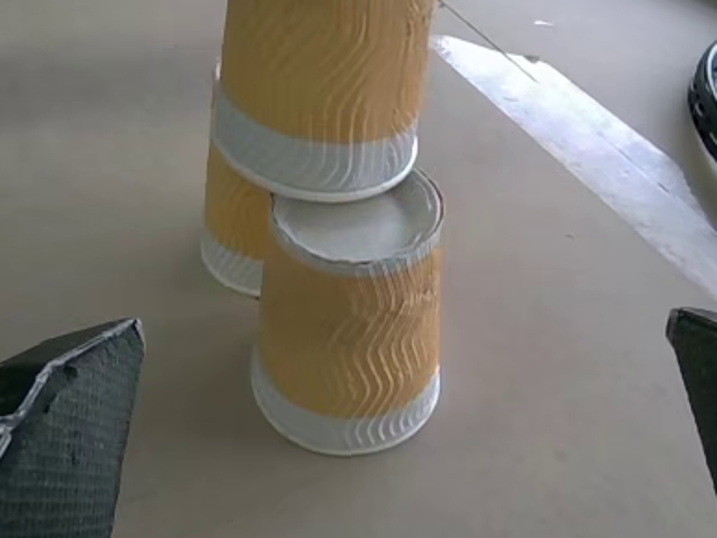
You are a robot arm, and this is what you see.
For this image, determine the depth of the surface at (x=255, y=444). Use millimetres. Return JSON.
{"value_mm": 250}
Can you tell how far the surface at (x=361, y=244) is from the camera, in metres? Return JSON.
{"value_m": 0.216}
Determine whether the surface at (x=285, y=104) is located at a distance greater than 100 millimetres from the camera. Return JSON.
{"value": true}
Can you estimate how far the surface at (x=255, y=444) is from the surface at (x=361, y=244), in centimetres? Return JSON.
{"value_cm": 8.4}
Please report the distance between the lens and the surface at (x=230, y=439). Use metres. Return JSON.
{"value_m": 0.251}
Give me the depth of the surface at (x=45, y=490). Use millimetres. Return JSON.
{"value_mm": 71}
